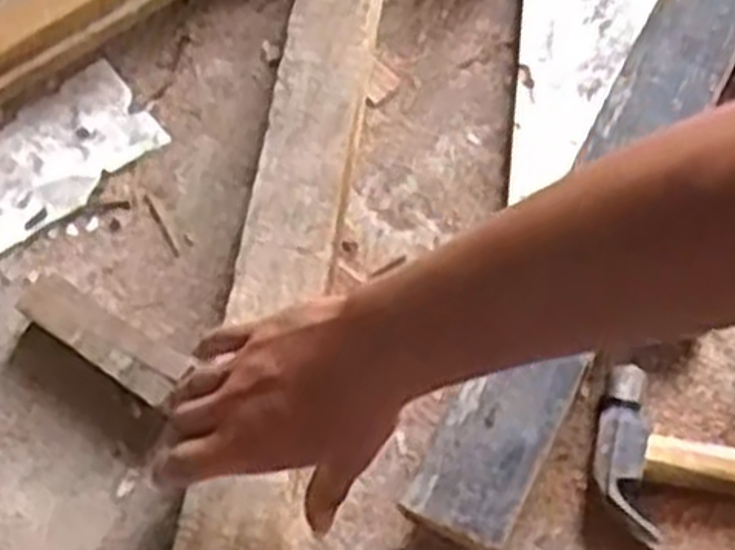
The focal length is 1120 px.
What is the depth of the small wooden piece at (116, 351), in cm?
66.1
